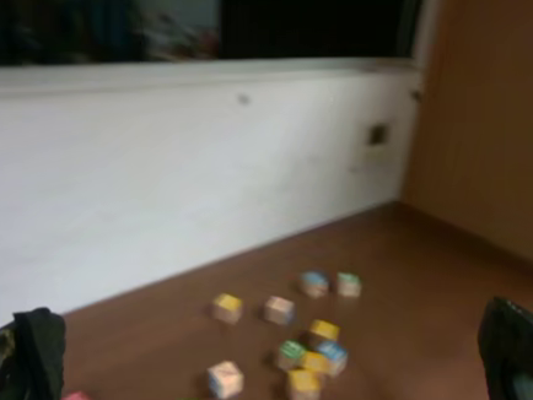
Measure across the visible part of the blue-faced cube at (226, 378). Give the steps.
Physical size ~ 4.6 cm
Edge pixels: (210, 387), (240, 372)
Apparent size = sqrt((240 - 210)**2 + (387 - 372)**2) = 34 px
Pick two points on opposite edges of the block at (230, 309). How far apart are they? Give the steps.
Physical size ~ 5.0 cm
Edge pixels: (213, 301), (240, 315)
Apparent size = sqrt((240 - 213)**2 + (315 - 301)**2) = 30 px
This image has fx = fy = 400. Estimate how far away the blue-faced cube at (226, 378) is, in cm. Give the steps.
Depth = focal length * physical size / apparent size = 400 * 4.6 / 34 = 54.1 cm
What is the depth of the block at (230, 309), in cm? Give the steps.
Depth = focal length * physical size / apparent size = 400 * 5.0 / 30 = 66.7 cm
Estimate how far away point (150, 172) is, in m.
0.65
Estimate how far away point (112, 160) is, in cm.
60.7
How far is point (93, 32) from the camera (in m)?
0.73
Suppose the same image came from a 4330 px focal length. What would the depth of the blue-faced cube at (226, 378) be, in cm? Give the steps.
Depth = focal length * physical size / apparent size = 4330 * 4.6 / 34 = 585.8 cm
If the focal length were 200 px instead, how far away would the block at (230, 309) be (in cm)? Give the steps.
Depth = focal length * physical size / apparent size = 200 * 5.0 / 30 = 33.3 cm
